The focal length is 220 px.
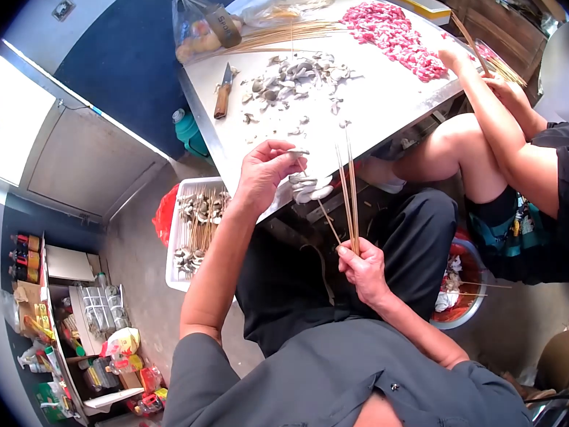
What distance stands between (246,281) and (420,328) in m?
0.355

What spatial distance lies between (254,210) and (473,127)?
1.441 feet

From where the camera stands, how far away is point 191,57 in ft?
2.054

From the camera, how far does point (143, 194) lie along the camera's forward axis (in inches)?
47.33

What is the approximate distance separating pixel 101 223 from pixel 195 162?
90.4cm

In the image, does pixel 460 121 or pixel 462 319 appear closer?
pixel 460 121

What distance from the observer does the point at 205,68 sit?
2.016ft

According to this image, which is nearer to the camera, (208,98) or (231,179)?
(231,179)

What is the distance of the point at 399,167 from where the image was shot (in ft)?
1.811

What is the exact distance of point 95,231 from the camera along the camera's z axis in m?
1.179

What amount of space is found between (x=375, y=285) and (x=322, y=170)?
0.222 m

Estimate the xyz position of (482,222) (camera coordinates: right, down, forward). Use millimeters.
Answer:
(479, 19, 383)

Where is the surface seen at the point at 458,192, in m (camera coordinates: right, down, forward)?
(0.675, -0.086, 0.671)

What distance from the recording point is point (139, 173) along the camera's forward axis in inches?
45.30

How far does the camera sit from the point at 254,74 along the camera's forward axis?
523 mm

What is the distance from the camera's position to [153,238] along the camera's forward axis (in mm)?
1108

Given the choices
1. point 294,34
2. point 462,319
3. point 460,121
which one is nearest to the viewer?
point 460,121

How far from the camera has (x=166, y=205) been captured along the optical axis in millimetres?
835

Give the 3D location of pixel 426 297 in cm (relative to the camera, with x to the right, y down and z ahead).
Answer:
(27.4, 16.2, 34.8)

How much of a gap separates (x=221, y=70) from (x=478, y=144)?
0.718 meters

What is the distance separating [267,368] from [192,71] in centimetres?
86.6

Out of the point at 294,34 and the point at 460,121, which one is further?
the point at 294,34

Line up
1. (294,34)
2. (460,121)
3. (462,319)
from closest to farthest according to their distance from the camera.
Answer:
(460,121) → (462,319) → (294,34)
